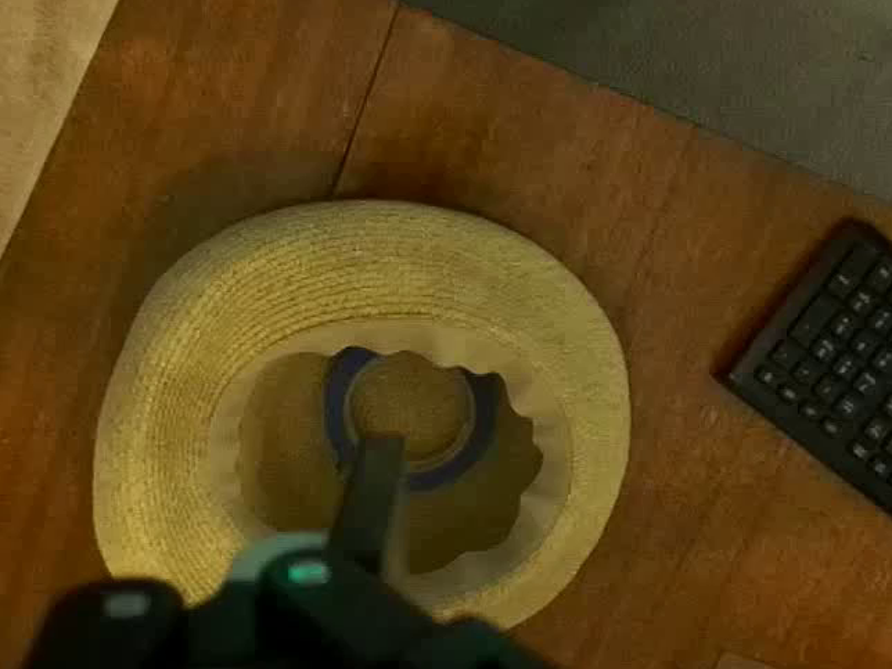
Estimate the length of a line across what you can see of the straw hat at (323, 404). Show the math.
True span: about 30.1 cm
Endpoints: (108, 388), (628, 427)
Span in pixels = sqrt((628 - 108)^2 + (427 - 388)^2) = 521 px
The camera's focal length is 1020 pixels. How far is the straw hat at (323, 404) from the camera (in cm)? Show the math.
Depth = focal length * true span / span in pixels = 1020 * 30.1 / 521 = 58.9 cm
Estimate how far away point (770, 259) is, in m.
0.664
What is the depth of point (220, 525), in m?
0.600
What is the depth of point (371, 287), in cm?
55.3
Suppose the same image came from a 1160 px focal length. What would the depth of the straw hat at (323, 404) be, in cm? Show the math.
Depth = focal length * true span / span in pixels = 1160 * 30.1 / 521 = 67.0 cm
